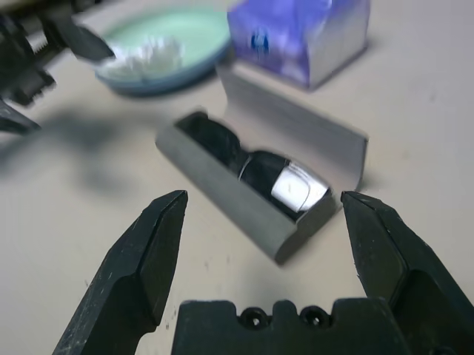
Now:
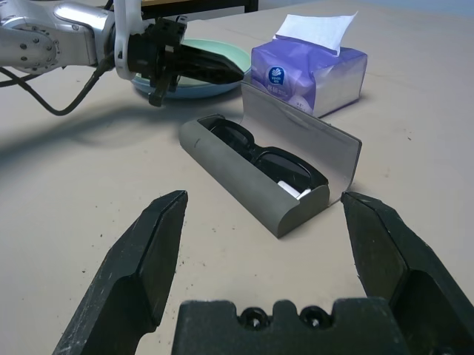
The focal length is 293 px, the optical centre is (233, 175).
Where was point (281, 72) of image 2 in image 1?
[264, 41]
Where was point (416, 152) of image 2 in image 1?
[441, 115]
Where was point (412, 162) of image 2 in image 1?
[436, 131]
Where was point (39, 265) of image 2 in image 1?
[24, 338]
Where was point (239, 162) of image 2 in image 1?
[223, 177]
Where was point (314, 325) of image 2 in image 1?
on the gripper
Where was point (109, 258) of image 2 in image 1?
on the gripper
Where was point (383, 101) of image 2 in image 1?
[395, 47]
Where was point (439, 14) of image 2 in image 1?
out of view
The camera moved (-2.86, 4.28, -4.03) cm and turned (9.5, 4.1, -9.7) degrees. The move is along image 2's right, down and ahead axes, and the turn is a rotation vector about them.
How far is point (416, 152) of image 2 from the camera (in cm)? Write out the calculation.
Match in image 1: (441, 115)
Lens distortion: small
Without the rotation = (441, 115) rotated by (-9.5, -4.1, 9.7) degrees = (412, 198)
Parallax in y = 198 - 152 = 46 px
Pixels from centre = 198 - 175 = 23 px
Depth = (focal length * move down - pixels from centre * move ahead) / parallax = (293 * 4.28 - 23 * (-4.03)) / 46 = (1254.04 - (-92.69)) / 46 = 1346.73 / 46 = 29.3 cm
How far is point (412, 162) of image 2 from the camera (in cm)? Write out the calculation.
Match in image 1: (436, 131)
Lens distortion: small
Without the rotation = (436, 131) rotated by (-9.5, -4.1, 9.7) degrees = (406, 212)
Parallax in y = 212 - 162 = 50 px
Pixels from centre = 212 - 175 = 37 px
Depth = (focal length * move down - pixels from centre * move ahead) / parallax = (293 * 4.28 - 37 * (-4.03)) / 50 = (1254.04 - (-149.11)) / 50 = 1403.15 / 50 = 28.1 cm
